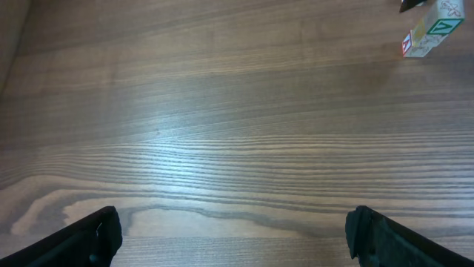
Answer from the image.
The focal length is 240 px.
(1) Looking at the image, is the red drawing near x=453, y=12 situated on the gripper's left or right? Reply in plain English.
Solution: Right, that's it.
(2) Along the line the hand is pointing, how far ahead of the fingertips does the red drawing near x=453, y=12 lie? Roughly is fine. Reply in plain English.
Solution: About 27 centimeters along the axis.
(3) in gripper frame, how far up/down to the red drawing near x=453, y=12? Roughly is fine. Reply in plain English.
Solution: Go 8 centimeters up.
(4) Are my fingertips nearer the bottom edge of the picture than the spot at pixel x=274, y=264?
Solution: No.
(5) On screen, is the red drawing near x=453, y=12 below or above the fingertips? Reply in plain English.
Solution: In the photo, the red drawing near x=453, y=12 is above the fingertips.
